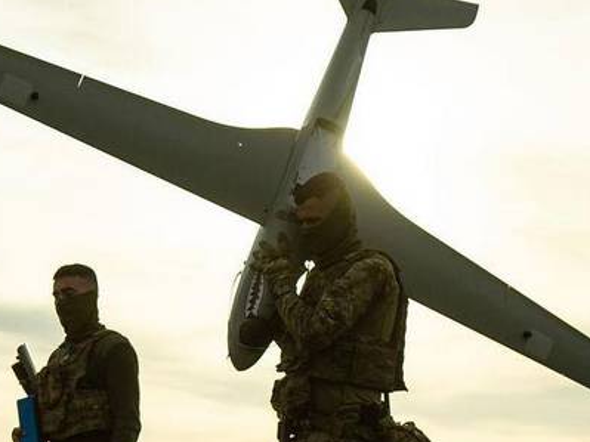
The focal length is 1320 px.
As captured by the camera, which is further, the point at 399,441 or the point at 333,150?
the point at 333,150

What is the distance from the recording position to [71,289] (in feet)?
27.0

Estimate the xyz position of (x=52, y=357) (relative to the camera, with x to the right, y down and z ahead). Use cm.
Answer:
(-155, 87, 831)

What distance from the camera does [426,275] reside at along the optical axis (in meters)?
28.4

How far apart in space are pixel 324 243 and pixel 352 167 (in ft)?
67.4

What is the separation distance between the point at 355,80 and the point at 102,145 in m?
5.34

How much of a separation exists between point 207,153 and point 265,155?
1.18m

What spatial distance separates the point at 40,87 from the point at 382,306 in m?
18.4

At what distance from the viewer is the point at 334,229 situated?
23.0 ft

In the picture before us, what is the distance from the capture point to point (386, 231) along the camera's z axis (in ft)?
93.6

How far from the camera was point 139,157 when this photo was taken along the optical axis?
26.7m

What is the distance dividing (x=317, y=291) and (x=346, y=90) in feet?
66.5

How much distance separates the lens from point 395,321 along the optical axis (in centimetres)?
709

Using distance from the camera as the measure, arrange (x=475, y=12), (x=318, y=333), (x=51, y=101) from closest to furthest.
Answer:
(x=318, y=333) < (x=51, y=101) < (x=475, y=12)

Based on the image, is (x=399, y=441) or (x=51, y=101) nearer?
(x=399, y=441)

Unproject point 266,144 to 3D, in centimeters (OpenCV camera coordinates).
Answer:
(-57, -154, 2653)

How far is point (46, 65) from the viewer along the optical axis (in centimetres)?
2411

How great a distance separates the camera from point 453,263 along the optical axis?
92.9 feet

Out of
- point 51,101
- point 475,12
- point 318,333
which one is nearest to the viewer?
point 318,333

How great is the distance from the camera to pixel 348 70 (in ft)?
88.7

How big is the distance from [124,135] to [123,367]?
734 inches

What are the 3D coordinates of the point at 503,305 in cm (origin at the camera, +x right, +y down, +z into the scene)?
(444, 180, 2818)

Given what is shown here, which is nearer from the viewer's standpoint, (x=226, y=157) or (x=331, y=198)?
(x=331, y=198)
